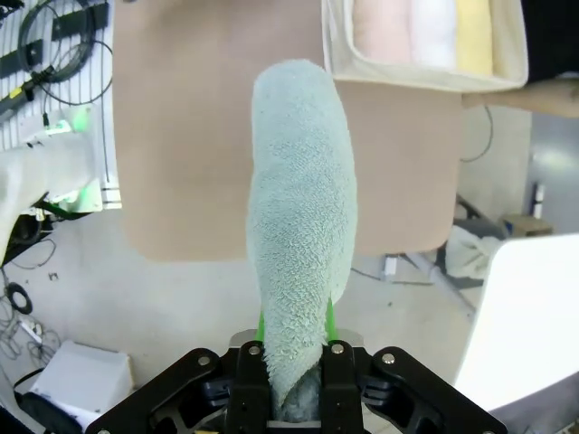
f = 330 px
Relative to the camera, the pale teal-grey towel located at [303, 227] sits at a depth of 12.1 centimetres.
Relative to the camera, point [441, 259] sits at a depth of 114.1 centimetres.
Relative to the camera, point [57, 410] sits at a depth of 116.3 centimetres.
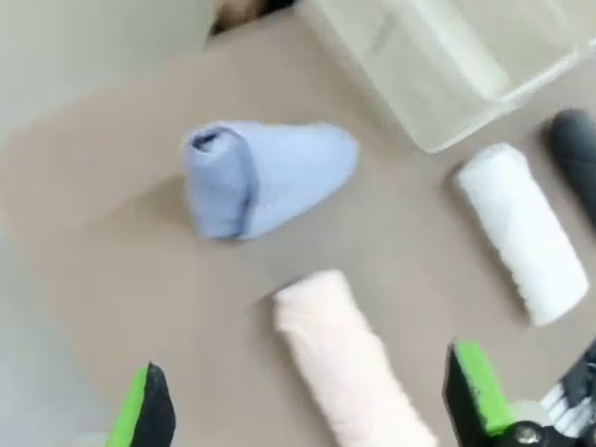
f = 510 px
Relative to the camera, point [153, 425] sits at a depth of 12.0 centimetres.
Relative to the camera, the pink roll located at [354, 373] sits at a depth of 45.0 centimetres.
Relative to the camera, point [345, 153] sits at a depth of 52.9 centimetres.
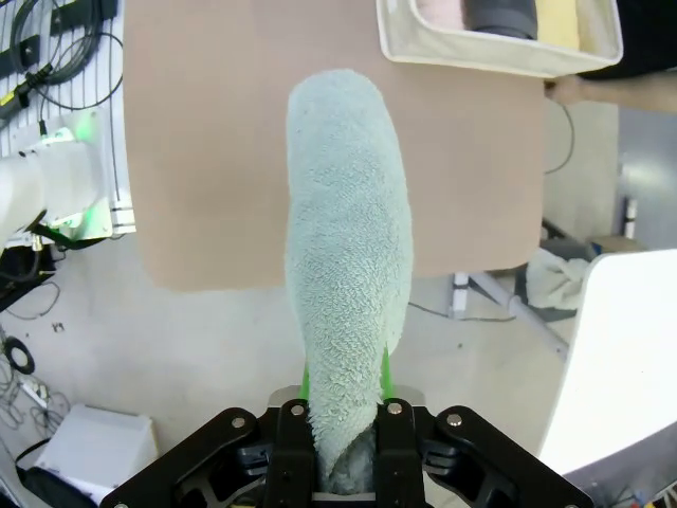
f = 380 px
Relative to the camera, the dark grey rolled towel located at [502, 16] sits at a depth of 31.0 centimetres.
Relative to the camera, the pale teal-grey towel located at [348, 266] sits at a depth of 12.1 centimetres.
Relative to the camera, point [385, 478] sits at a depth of 7.7 centimetres.
